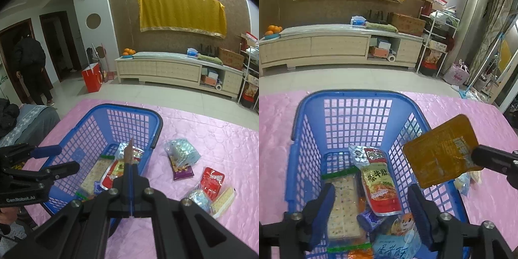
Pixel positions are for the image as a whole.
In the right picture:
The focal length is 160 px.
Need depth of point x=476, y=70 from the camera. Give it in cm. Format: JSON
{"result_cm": 169.4}

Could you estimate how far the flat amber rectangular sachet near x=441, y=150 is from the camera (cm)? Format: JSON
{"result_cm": 15.7}

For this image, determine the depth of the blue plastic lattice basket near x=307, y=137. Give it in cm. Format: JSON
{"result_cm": 19.0}

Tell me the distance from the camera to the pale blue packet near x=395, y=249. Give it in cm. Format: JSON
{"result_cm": 14.4}

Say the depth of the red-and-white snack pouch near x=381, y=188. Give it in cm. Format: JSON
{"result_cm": 22.5}

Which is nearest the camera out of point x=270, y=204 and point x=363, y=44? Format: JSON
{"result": "point x=270, y=204"}

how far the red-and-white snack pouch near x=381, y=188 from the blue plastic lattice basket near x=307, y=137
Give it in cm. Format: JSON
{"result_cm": 13.2}

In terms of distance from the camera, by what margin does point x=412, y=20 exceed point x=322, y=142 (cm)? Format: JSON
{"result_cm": 105.6}

